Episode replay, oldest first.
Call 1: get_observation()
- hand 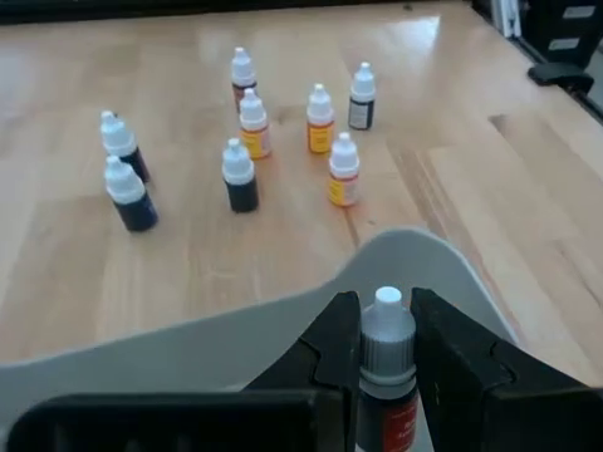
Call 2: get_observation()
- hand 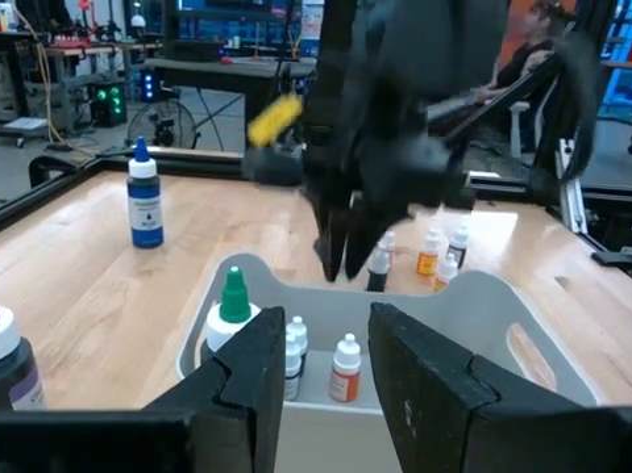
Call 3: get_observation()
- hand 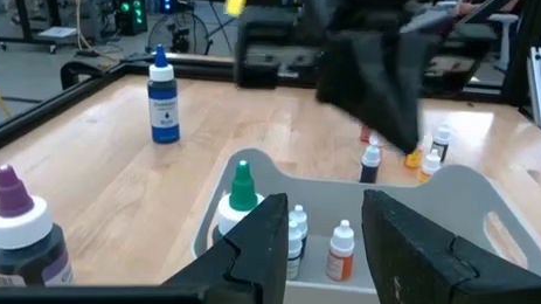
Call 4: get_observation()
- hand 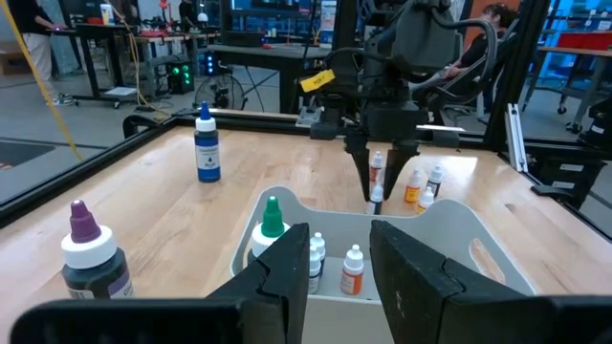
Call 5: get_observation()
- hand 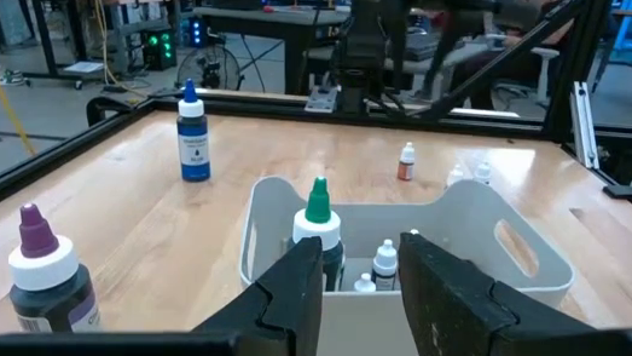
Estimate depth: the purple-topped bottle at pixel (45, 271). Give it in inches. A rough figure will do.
7 inches
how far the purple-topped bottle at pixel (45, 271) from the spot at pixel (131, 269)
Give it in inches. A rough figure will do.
6 inches
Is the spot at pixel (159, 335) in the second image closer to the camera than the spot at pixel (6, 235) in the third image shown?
Nope
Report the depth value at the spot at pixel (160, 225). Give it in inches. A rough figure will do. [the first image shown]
10 inches
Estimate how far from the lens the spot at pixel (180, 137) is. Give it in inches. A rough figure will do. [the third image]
19 inches
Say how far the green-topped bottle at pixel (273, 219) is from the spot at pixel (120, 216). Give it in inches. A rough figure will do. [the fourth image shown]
10 inches
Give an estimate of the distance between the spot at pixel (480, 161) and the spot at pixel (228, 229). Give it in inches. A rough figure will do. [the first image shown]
7 inches
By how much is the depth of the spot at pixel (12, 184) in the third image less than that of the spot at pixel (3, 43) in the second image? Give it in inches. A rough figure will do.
120 inches
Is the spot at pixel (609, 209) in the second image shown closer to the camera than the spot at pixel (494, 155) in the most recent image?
Nope
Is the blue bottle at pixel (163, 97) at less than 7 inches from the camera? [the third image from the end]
Nope
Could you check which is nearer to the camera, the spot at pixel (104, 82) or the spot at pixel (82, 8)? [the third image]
The spot at pixel (104, 82)
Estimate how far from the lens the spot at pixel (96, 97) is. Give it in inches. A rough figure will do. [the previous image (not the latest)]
136 inches
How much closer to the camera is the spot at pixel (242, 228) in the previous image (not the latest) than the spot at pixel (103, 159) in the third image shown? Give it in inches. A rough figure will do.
3 inches
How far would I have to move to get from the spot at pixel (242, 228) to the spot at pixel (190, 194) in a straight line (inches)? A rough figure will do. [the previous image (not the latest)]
4 inches
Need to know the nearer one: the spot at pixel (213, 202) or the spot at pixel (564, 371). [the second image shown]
The spot at pixel (564, 371)
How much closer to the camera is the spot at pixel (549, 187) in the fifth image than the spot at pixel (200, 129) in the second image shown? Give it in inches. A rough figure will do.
118 inches
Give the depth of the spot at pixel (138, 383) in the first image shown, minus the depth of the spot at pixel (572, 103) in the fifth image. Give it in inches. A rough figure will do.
-18 inches
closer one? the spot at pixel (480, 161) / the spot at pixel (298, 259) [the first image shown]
The spot at pixel (298, 259)
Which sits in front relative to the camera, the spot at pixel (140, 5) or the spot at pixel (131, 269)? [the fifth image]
The spot at pixel (131, 269)
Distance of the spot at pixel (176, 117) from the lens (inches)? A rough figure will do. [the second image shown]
132 inches
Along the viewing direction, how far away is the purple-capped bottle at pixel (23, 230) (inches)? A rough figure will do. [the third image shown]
7 inches
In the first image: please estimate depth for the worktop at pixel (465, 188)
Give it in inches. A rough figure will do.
10 inches
